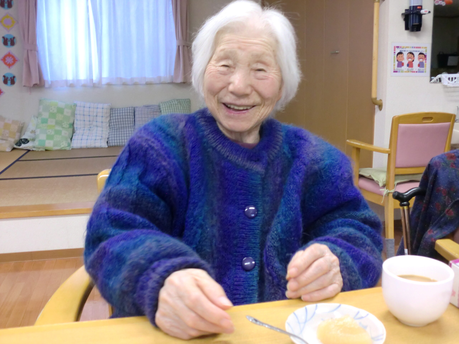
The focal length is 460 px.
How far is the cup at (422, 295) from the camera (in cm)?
67.5
